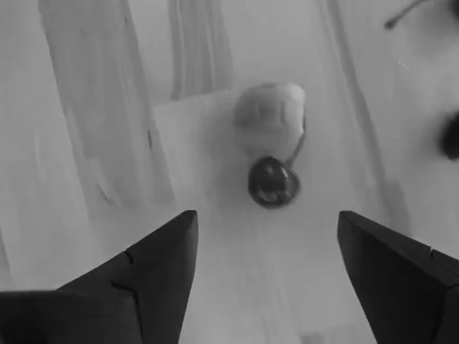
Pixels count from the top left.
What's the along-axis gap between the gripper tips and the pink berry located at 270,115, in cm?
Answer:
About 3.4 cm
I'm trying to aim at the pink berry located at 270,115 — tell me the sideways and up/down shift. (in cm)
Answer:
0.1 cm to the left, 3.2 cm up
